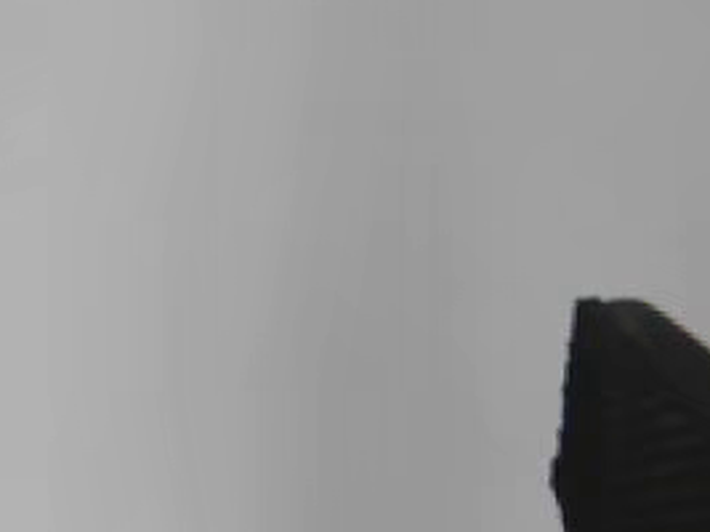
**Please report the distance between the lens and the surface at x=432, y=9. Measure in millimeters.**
~442 mm

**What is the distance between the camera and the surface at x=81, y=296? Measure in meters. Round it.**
~0.41 m

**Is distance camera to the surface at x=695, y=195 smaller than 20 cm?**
No

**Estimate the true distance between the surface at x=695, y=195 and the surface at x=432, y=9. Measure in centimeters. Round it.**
~11 cm

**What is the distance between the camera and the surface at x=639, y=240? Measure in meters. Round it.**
~0.44 m

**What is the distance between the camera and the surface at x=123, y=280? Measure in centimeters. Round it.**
~41 cm

